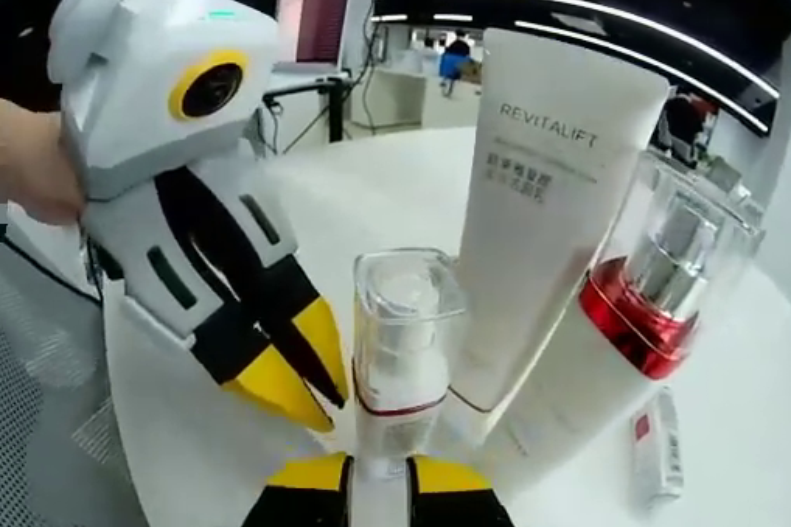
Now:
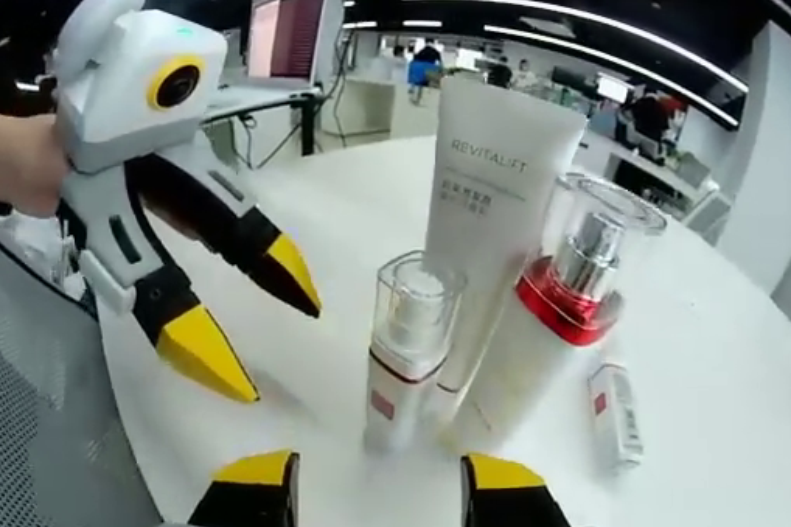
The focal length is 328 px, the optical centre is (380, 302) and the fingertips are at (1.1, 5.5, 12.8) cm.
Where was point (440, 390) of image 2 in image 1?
[468, 410]
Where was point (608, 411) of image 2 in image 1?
[651, 436]
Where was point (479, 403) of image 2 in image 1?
[514, 427]
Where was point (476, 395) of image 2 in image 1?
[512, 418]
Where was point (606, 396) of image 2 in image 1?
[650, 420]
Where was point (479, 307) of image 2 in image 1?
[529, 314]
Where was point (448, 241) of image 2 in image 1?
[493, 233]
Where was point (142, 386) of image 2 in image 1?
[141, 390]
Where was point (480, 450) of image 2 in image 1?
[512, 479]
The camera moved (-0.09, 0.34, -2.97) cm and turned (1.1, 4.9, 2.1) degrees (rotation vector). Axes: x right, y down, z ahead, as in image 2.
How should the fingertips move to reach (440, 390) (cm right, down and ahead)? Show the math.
Same point in image 1: (468, 410)
Lens distortion: too large to triangulate
Depth ≈ 18.9 cm
Right of the camera ≈ 3.6 cm
Down from the camera ≈ 5.3 cm
Offset = (right, down, depth) - fingertips = (3.6, 5.3, 18.9) - (1.1, 5.5, 12.8) = (2.5, -0.2, 6.1) cm
Between the fingers? no
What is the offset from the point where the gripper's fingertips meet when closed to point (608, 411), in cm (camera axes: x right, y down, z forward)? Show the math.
Same point in image 1: (651, 436)
Lens distortion: too large to triangulate
Depth ≈ 18.4 cm
Right of the camera ≈ 16.3 cm
Down from the camera ≈ 7.8 cm
Offset = (right, down, depth) - fingertips = (16.3, 7.8, 18.4) - (1.1, 5.5, 12.8) = (15.2, 2.3, 5.6) cm
Between the fingers? no
